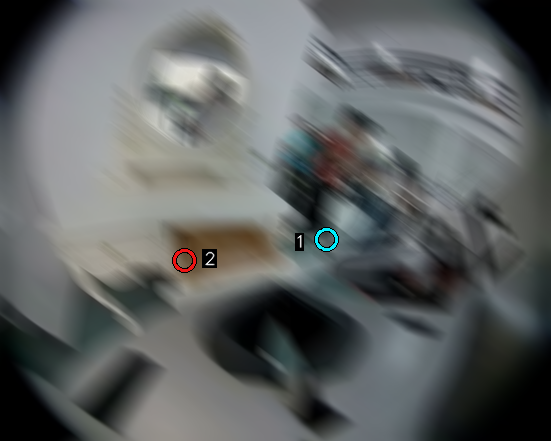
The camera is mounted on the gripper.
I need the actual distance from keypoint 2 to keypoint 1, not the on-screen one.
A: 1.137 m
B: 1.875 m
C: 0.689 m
B: 1.875 m
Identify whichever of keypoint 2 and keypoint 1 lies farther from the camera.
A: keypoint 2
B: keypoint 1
B: keypoint 1
